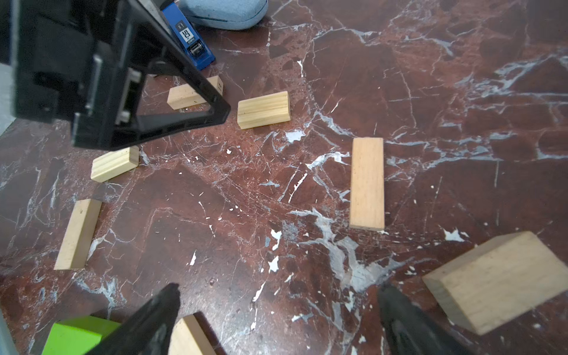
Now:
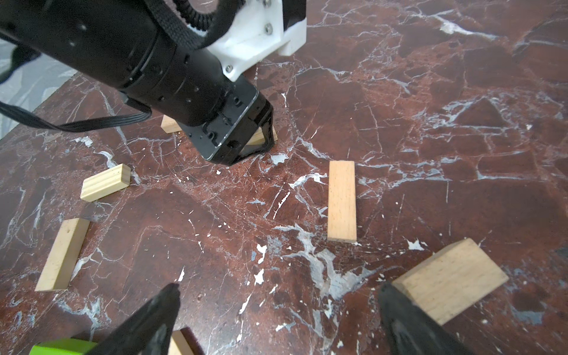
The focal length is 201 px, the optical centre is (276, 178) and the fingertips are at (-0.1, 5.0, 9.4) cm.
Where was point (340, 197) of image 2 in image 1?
[365, 179]
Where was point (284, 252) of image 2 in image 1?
[300, 239]
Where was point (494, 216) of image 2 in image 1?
[557, 204]
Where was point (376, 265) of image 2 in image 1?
[406, 256]
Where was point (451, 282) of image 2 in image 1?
[503, 282]
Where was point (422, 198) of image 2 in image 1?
[465, 181]
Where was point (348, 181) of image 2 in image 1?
[375, 161]
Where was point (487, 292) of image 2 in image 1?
[550, 296]
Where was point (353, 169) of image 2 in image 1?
[382, 147]
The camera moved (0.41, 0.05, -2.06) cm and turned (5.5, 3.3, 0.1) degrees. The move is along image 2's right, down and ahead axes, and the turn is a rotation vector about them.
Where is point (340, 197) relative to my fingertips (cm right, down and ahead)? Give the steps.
In image 1: (365, 179)
Lens distortion: small
With the camera's turn undone = (365, 179) rotated by (-5.5, -3.3, -0.1) degrees = (352, 198)
Shift in x = 352 - 340 = 12 px
Pixels from centre = 352 - 276 = 76 px
Depth = (focal length × move right - pixels from centre × move ahead) / shift = (201 × 0.41 - 76 × (-2.06)) / 12 = (82.41 - (-156.56)) / 12 = 238.97 / 12 = 19.9 cm
Right of the camera ≈ 6.3 cm
Down from the camera ≈ 1.7 cm
Offset = (right, down, depth) - fingertips = (6.3, 1.7, 19.9) - (-0.1, 5.0, 9.4) = (6.4, -3.3, 10.5) cm
Between the fingers? no
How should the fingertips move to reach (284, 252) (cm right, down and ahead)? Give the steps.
In image 1: (300, 239)
Lens distortion: small
With the camera's turn undone = (300, 239) rotated by (-5.5, -3.3, -0.1) degrees = (289, 260)
Shift in y = 260 - 252 = 8 px, too small to triangulate
Estimated depth ≈ 19.6 cm
Right of the camera ≈ 0.8 cm
Down from the camera ≈ 6.8 cm
Offset = (right, down, depth) - fingertips = (0.8, 6.8, 19.6) - (-0.1, 5.0, 9.4) = (0.9, 1.8, 10.2) cm
Between the fingers? no
